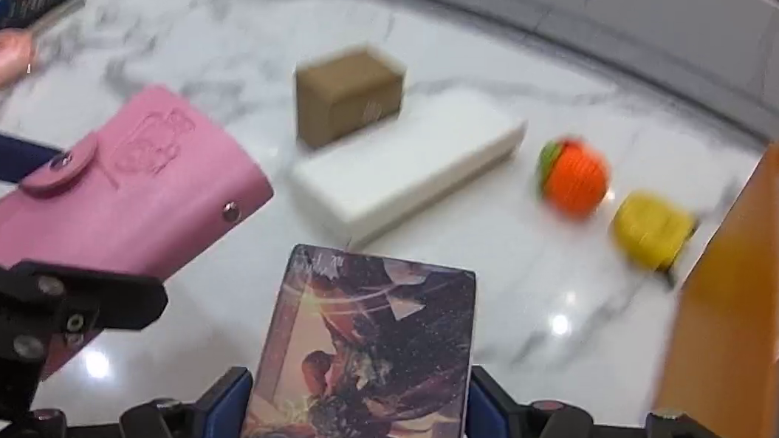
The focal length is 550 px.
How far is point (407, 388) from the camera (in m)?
0.124
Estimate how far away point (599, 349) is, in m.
0.281
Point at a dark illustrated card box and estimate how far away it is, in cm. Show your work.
Position in the image: (359, 384)
Edges: (254, 385), (464, 418)
Span in the image = sqrt((464 - 254)**2 + (418 - 385)**2) = 213 px
Physical span ~ 4.8 cm
Distance = focal length * physical span / span in the image = 550 * 4.8 / 213 = 12.4 cm
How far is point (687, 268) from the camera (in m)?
0.313
